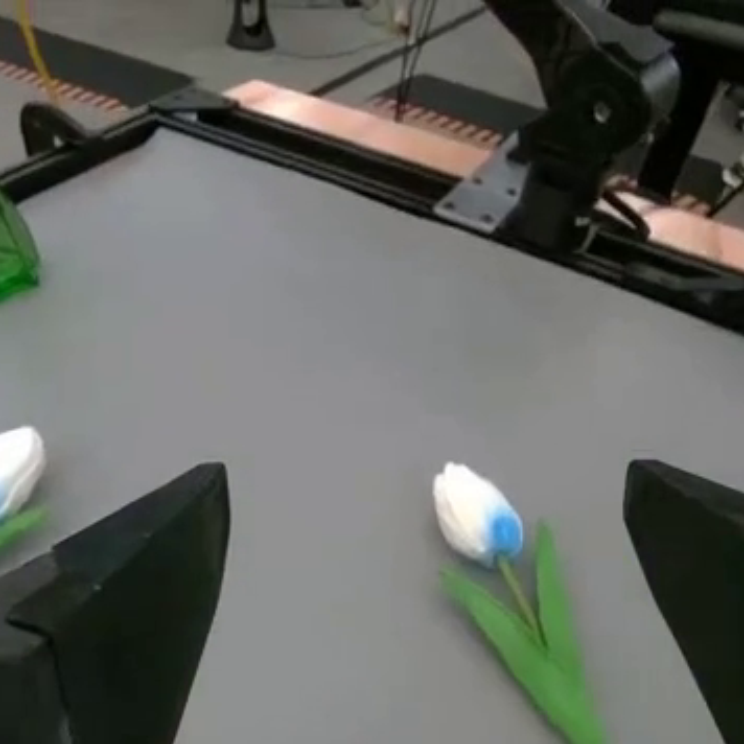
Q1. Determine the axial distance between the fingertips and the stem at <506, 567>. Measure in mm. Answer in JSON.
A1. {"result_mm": 158}

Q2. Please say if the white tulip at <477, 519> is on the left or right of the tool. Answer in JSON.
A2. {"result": "right"}

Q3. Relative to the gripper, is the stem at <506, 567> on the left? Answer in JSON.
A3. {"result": false}

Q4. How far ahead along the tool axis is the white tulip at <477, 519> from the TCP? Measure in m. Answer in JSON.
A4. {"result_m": 0.166}

